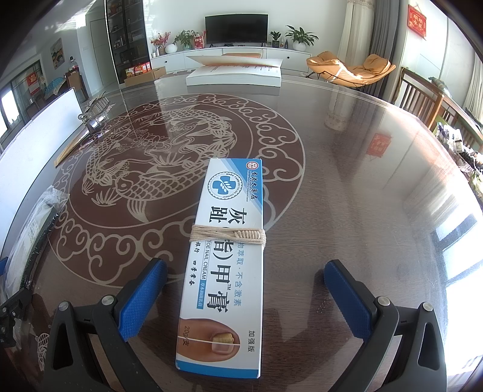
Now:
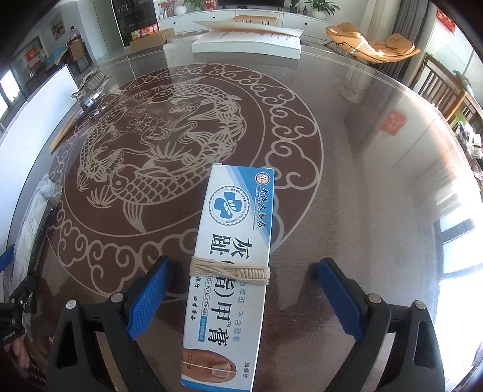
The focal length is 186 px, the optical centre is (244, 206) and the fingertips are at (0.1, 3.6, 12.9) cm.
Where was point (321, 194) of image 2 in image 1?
[306, 183]
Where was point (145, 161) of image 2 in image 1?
[149, 167]
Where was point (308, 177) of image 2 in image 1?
[293, 172]
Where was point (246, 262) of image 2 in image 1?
[242, 226]
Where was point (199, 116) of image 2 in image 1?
[196, 133]
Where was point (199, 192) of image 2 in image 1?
[197, 188]
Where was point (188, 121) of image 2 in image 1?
[186, 137]
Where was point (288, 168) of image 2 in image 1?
[275, 166]
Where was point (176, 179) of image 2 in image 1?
[177, 179]
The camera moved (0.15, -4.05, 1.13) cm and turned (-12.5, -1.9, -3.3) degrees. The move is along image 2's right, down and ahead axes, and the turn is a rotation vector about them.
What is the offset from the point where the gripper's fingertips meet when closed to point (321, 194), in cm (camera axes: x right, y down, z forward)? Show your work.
In image 1: (306, 183)
Lens distortion: small
Without the rotation = (306, 183) rotated by (12.5, 1.9, 3.3) degrees = (319, 144)
Parallax in y = 144 - 194 = -50 px
Pixels from centre = 144 - 206 = -62 px
Depth = (focal length · move down - pixels from centre · move ahead) / parallax = (186 · (-4.05) - (-62) · 1.13) / (-50) = (-753.3 - (-70.06)) / (-50) = -683.24 / (-50) = 13.7 cm
Right of the camera ≈ 6.1 cm
Down from the camera ≈ -1.0 cm
Offset = (right, down, depth) - fingertips = (6.1, -1.0, 13.7) - (0.1, 3.6, 12.9) = (6.0, -4.6, 0.8) cm
Between the fingers? no
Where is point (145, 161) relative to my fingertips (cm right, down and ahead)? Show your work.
In image 1: (149, 167)
Lens distortion: large, but it mostly cancels out here
Without the rotation = (149, 167) rotated by (12.5, 1.9, 3.3) degrees = (153, 117)
Parallax in y = 117 - 161 = -44 px
Pixels from centre = 117 - 206 = -89 px
Depth = (focal length · move down - pixels from centre · move ahead) / parallax = (186 · (-4.05) - (-89) · 1.13) / (-44) = (-753.3 - (-100.57)) / (-44) = -652.73 / (-44) = 14.8 cm
Right of the camera ≈ -8.9 cm
Down from the camera ≈ -4.1 cm
Offset = (right, down, depth) - fingertips = (-8.9, -4.1, 14.8) - (0.1, 3.6, 12.9) = (-9.0, -7.7, 1.9) cm
Between the fingers? no
